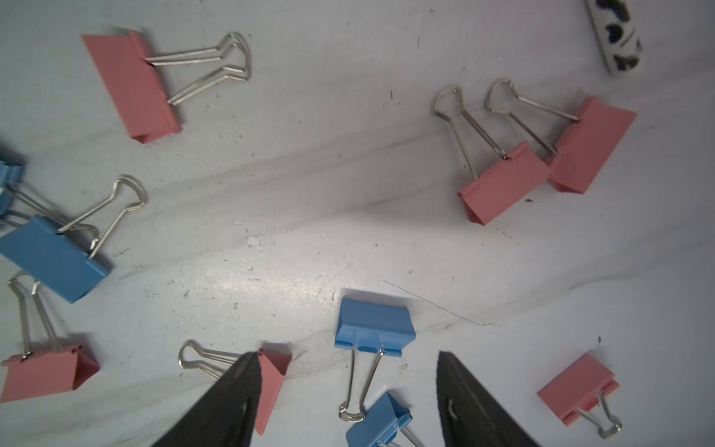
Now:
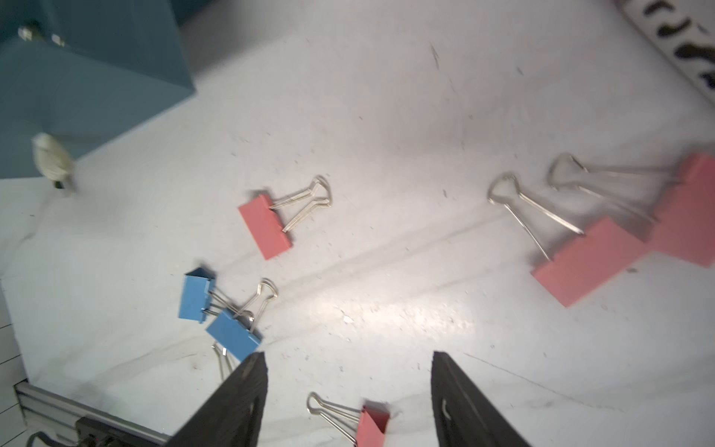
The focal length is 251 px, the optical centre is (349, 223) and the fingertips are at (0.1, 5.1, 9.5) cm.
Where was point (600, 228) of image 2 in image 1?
[521, 153]
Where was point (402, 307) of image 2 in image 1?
[324, 226]
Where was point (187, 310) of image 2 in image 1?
out of view
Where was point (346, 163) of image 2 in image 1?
[278, 26]
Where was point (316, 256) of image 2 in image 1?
[218, 151]
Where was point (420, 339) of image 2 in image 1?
[340, 265]
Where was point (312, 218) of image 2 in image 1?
[218, 94]
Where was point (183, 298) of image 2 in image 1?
out of view
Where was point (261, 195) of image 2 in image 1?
[134, 36]
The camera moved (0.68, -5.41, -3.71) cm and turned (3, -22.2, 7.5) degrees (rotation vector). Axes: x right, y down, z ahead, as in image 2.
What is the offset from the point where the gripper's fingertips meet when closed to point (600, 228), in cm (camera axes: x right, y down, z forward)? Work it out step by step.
In image 1: (521, 153)
Lens distortion: small
Without the rotation = (521, 153) rotated by (-3, 22.2, -7.5) degrees = (704, 98)
Disparity in y = 98 - 228 = -130 px
Pixels from centre = 98 - 223 = -125 px
Depth = (focal length × move down - pixels from centre × move ahead) / disparity = (251 × (-5.41) - (-125) × (-3.71)) / (-130) = (-1357.91 - 463.75) / (-130) = -1821.66 / (-130) = 14.0 cm
Right of the camera = (x - centre x) × depth / focal length = (600 - 349) × 14.0 / 251 = 14.0 cm
Down from the camera = (y - centre y) × depth / focal length = (228 - 223) × 14.0 / 251 = 0.3 cm
From the fingertips = (right, down, depth) - fingertips = (14.0, 0.3, 14.0) - (0.1, 5.1, 9.5) = (13.9, -4.8, 4.5) cm
Between the fingers? no
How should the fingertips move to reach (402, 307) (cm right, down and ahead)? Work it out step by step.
In image 1: (324, 226)
Lens distortion: small, but non-square pixels can throw off triangulation
Estimated depth ≈ 20.1 cm
Right of the camera ≈ 4.3 cm
Down from the camera ≈ 6.2 cm
From the fingertips = (right, down, depth) - fingertips = (4.3, 6.2, 20.1) - (0.1, 5.1, 9.5) = (4.2, 1.1, 10.6) cm
Between the fingers? no
